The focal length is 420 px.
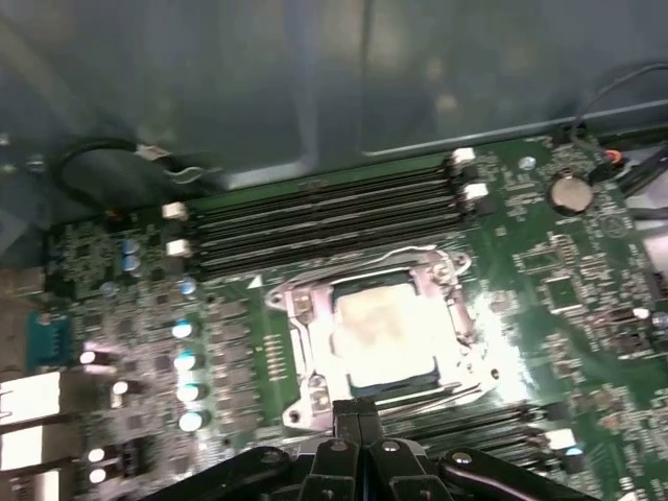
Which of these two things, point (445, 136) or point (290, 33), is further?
point (445, 136)

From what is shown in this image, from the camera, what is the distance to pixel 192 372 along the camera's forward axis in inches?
7.65

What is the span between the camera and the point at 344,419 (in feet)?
0.450

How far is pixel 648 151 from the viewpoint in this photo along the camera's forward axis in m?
0.243

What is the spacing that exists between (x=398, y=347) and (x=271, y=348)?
59 mm

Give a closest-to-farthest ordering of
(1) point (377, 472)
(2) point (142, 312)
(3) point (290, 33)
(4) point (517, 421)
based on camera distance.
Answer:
(1) point (377, 472), (3) point (290, 33), (4) point (517, 421), (2) point (142, 312)

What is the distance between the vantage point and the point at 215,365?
195mm

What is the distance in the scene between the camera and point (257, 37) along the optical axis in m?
0.138

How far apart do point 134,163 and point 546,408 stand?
0.213 metres

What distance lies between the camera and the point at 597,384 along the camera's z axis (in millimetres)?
190

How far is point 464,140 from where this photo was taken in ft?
0.733

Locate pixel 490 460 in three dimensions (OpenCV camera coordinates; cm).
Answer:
(4.0, 5.2, 10.4)

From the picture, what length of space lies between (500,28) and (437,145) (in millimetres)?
74

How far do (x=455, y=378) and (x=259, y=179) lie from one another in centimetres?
14.0

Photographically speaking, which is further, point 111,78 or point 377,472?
point 111,78

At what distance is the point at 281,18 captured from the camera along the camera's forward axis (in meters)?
0.132

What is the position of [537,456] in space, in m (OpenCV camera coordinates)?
(0.088, 0.087, 0.176)

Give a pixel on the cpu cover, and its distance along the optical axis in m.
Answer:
(444, 280), 0.200 m
